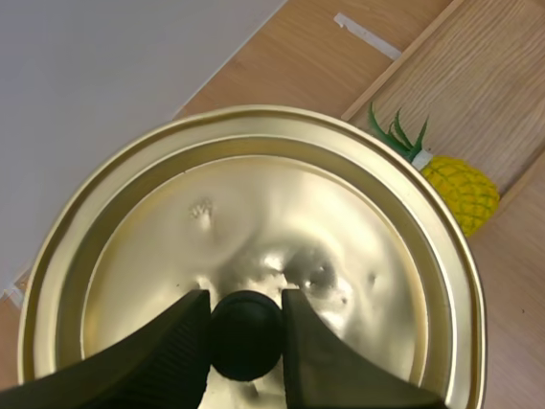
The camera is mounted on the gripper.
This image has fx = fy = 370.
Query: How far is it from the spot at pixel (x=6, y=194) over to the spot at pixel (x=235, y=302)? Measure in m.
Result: About 0.293 m, straight-line.
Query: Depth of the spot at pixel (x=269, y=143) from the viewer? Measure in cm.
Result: Maybe 14.5 cm.
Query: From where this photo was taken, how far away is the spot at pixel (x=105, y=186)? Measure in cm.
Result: About 14.4 cm.
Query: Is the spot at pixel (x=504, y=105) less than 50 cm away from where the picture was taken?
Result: yes
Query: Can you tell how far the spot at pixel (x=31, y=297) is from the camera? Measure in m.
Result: Around 0.136 m.
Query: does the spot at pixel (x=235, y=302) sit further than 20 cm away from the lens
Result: no
